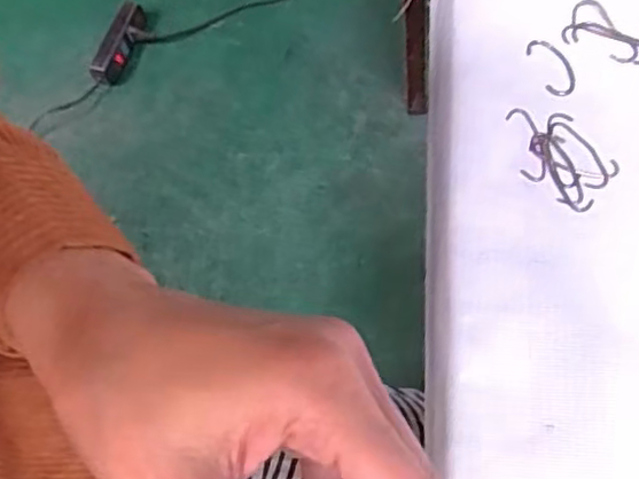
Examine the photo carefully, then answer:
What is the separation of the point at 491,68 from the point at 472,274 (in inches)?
4.57

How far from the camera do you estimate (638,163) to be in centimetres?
34.2

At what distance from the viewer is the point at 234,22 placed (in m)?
1.496

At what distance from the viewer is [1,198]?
0.731ft

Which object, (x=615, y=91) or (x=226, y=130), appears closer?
(x=615, y=91)

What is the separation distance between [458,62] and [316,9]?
47.23 inches

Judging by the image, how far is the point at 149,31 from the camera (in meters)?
1.503

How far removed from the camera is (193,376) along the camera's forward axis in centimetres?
18.6

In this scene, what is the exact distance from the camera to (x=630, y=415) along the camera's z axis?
0.955 feet

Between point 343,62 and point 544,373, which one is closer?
point 544,373

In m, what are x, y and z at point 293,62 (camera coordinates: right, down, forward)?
(-0.050, -0.340, 1.451)

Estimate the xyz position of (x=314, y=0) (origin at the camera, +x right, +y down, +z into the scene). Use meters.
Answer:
(-0.008, -0.485, 1.534)

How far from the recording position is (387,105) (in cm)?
136.7

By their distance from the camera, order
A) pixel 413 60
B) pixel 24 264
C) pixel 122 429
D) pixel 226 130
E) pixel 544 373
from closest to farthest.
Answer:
pixel 122 429 < pixel 24 264 < pixel 544 373 < pixel 413 60 < pixel 226 130

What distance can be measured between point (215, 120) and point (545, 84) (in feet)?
3.680

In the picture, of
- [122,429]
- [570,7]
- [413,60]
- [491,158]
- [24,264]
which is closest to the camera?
[122,429]

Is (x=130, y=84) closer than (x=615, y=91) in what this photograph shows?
No

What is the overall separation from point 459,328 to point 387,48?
1162mm

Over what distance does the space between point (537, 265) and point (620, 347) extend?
0.049m

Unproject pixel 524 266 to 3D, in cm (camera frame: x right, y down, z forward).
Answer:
(9.0, 1.2, 32.4)

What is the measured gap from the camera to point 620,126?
1.152ft

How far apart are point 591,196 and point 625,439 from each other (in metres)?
0.111

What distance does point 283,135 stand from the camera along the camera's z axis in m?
1.380
